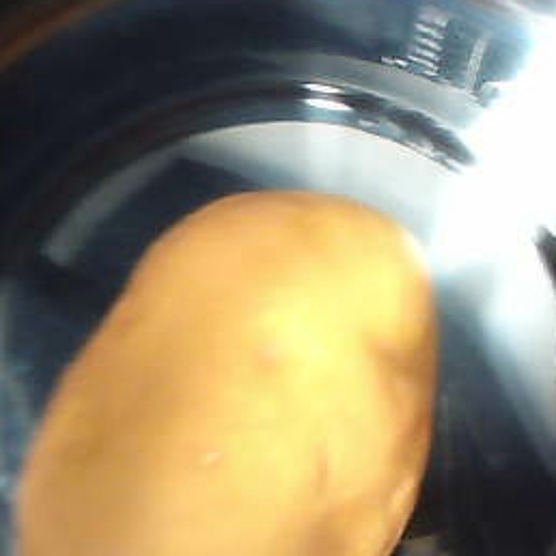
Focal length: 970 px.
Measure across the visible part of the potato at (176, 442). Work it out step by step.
Actual size ≈ 6.5 cm
Endpoints: (31, 442), (429, 442)
Size in the image = 429 - 31 = 398 px
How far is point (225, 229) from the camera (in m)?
0.157
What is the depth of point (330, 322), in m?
0.145
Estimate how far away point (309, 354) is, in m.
0.142
